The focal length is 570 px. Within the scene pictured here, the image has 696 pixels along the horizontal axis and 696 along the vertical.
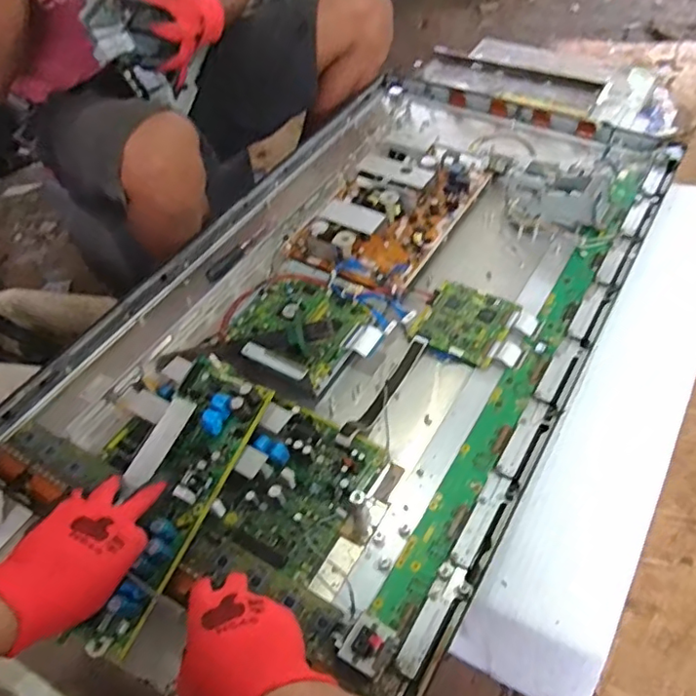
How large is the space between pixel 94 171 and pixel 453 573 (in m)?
0.730

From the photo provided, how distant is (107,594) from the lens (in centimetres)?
47.8

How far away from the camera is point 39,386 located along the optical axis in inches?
30.09

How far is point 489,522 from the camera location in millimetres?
587

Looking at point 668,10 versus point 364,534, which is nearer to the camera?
point 364,534

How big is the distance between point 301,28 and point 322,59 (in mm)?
70

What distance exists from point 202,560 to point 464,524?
27.3 cm

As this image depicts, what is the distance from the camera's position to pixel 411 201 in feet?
3.008

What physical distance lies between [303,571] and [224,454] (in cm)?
15.1

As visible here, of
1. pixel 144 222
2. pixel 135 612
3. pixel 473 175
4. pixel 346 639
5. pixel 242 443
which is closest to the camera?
pixel 346 639

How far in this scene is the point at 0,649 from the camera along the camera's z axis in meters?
0.403

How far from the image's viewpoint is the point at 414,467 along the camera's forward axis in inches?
25.55

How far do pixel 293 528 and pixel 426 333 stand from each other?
1.018 feet

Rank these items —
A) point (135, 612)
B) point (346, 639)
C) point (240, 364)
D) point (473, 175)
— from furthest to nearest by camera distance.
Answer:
1. point (473, 175)
2. point (240, 364)
3. point (135, 612)
4. point (346, 639)

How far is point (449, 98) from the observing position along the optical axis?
1.146 m

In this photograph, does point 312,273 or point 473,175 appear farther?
point 473,175

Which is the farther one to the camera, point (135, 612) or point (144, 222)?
point (144, 222)

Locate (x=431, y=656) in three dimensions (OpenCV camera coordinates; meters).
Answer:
(0.077, 0.284, 0.510)

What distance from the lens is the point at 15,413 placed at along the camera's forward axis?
29.33 inches

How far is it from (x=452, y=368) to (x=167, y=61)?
0.624 meters

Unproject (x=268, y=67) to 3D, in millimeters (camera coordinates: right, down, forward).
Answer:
(-151, -543, 1148)

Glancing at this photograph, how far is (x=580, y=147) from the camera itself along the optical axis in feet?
3.336

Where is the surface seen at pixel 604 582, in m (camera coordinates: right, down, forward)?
(0.265, 0.241, 0.563)
